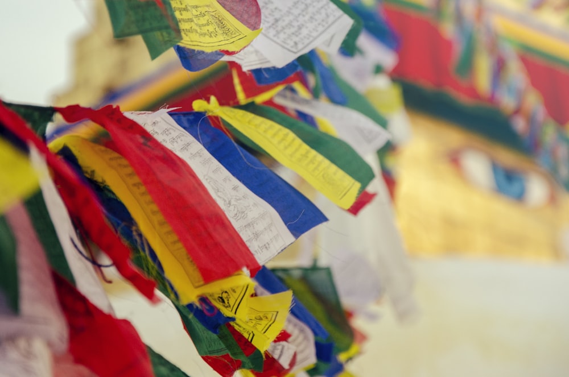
[INFO] camera depth of the yellow flag near (147, 219): 91 centimetres
